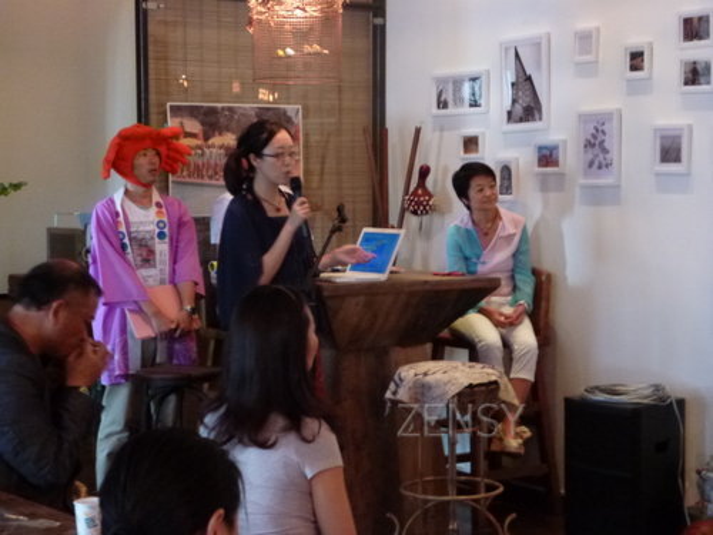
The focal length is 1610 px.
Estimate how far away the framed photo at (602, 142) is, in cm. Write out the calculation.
Edge pixels: (599, 109), (599, 185)
True size ≈ 33.2 cm
Size in the image = 185 − 109 = 76 px
Distance from the camera = focal length × true size ÷ size in the image = 1610 × 33.2 ÷ 76 = 703.3 cm
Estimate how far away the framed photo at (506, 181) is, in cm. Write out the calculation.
Edge pixels: (506, 157), (506, 199)
True size ≈ 19.6 cm
Size in the image = 199 − 157 = 42 px
Distance from the camera = focal length × true size ÷ size in the image = 1610 × 19.6 ÷ 42 = 751.3 cm
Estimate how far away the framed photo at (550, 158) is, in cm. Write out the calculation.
Edge pixels: (550, 140), (550, 173)
True size ≈ 14.9 cm
Size in the image = 173 − 140 = 33 px
Distance from the camera = focal length × true size ÷ size in the image = 1610 × 14.9 ÷ 33 = 726.9 cm
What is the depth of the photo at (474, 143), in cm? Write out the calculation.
Edge pixels: (472, 131), (472, 159)
True size ≈ 13.7 cm
Size in the image = 159 − 131 = 28 px
Distance from the camera = focal length × true size ÷ size in the image = 1610 × 13.7 ÷ 28 = 787.8 cm
